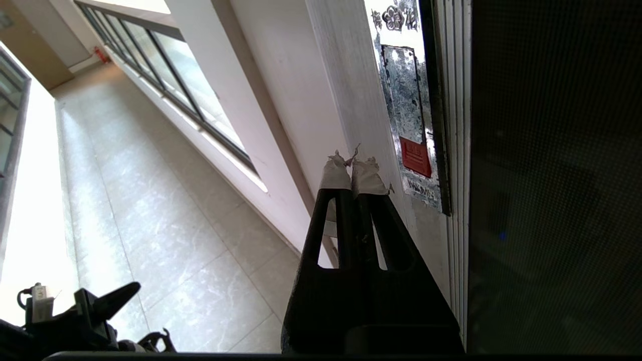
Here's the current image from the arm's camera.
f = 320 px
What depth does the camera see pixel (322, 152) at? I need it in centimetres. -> 70.4 cm
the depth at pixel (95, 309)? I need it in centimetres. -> 53.8 cm
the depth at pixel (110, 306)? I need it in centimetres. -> 55.2 cm
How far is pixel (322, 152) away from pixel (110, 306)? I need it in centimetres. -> 48.4 cm
